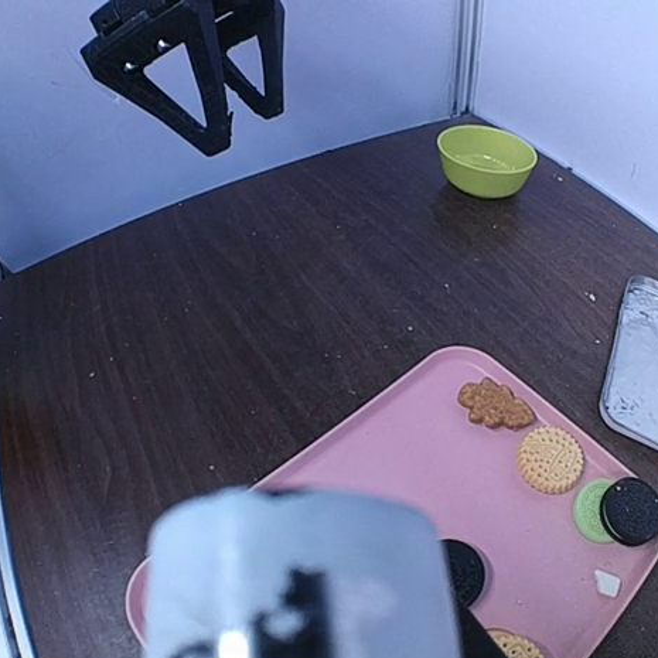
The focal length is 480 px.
Going by the picture, should the black cookie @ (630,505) be shifted left or right to make it more off-centre?
Right.
Would the NumPy slice img[:, :img.shape[1] // 2] include the black cookie?
No.
